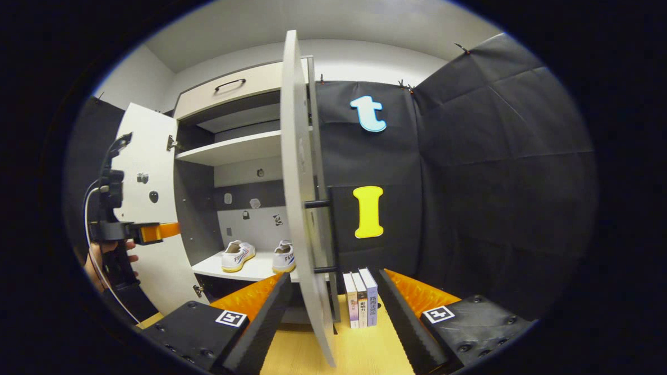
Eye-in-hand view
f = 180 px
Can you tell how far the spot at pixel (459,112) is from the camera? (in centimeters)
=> 64.5 centimeters
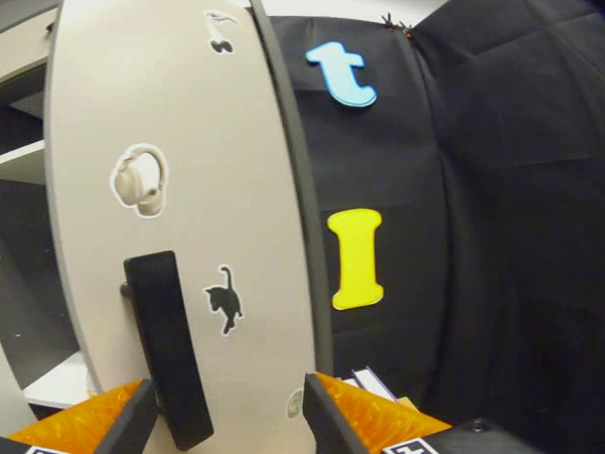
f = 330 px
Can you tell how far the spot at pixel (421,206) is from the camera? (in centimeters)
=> 98.4 centimeters
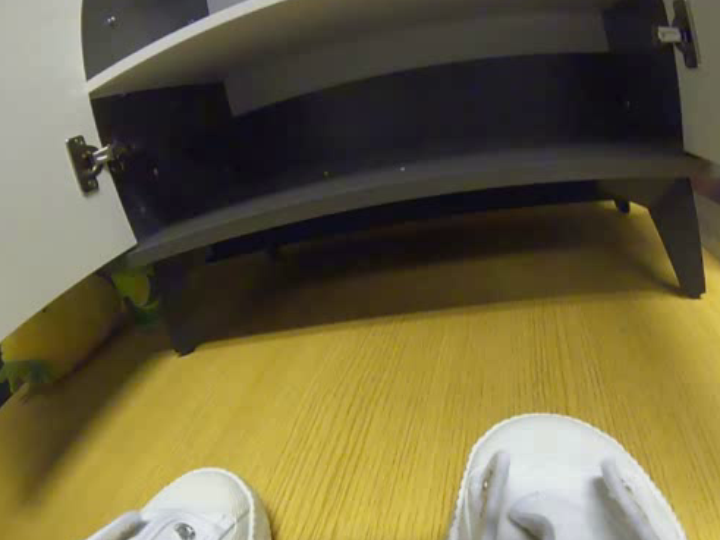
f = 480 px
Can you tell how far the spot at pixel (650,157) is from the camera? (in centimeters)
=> 26.8 centimeters
